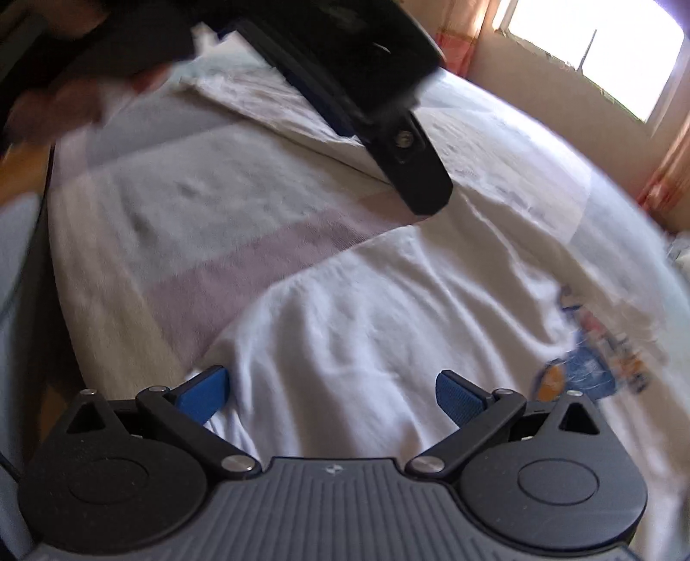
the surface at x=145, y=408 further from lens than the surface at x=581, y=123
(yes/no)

no

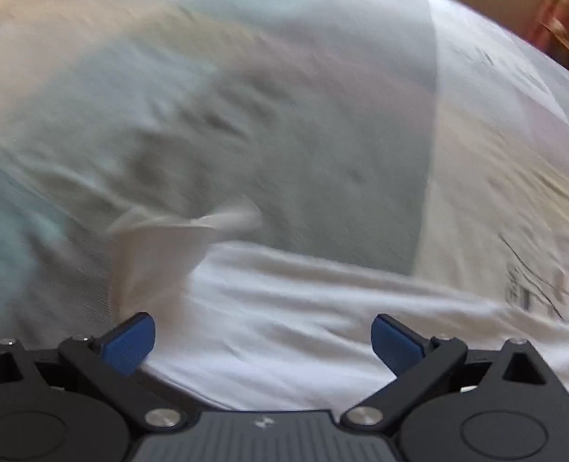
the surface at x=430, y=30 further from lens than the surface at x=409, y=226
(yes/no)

yes

